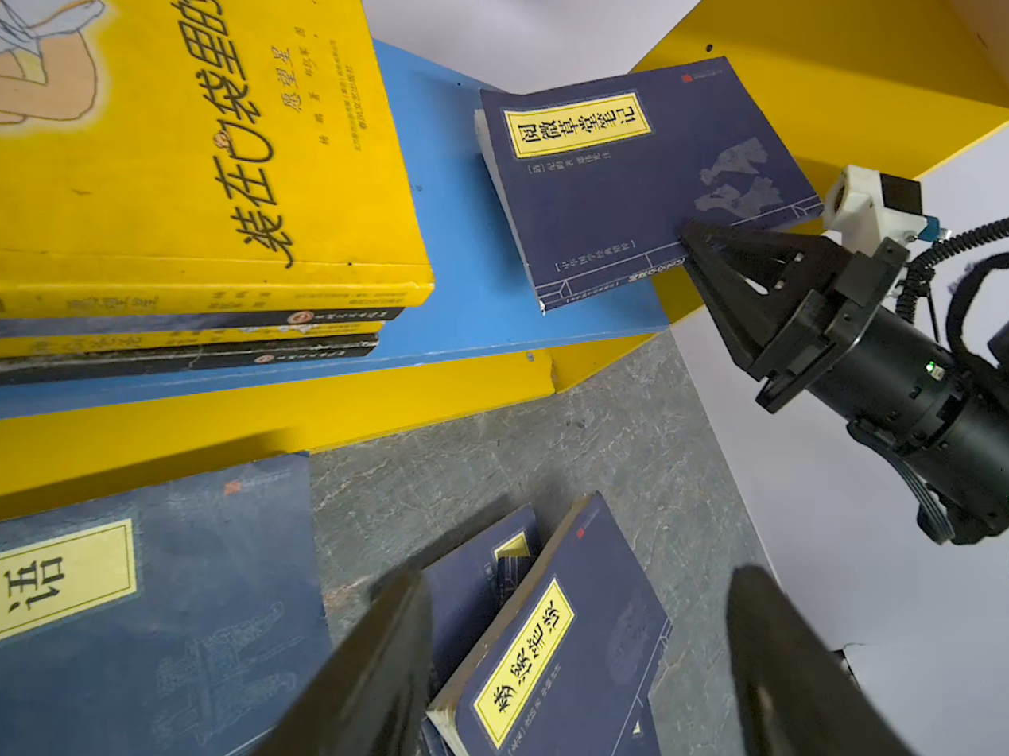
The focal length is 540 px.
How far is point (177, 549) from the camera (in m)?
0.252
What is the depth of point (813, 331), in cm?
23.0
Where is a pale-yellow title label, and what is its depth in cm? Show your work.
Pixel: (580, 126)
Opposite edges: (511, 135), (645, 116)
Size in pixels = sqrt((645 - 511)^2 + (135 - 116)^2) = 135 px
Actual size: about 8.2 cm
Depth = focal length * actual size / size in pixels = 540 * 8.2 / 135 = 32.8 cm
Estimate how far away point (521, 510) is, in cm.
41.0
